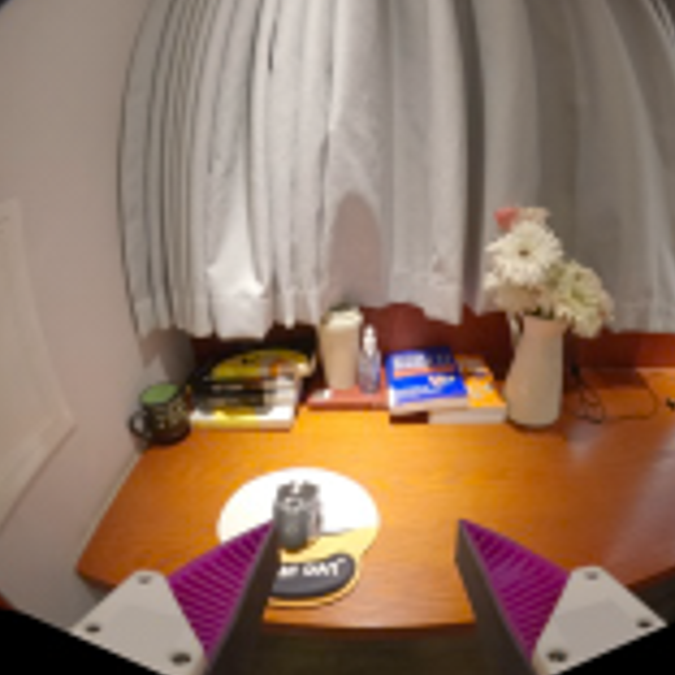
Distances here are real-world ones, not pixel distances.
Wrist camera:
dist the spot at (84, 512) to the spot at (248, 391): 15.7in.
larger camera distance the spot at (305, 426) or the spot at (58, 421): The spot at (305, 426).
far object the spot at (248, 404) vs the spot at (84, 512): The spot at (248, 404).
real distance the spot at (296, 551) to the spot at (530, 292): 20.3in.
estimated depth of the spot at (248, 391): 28.8in.
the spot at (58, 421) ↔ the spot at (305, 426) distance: 17.8in.
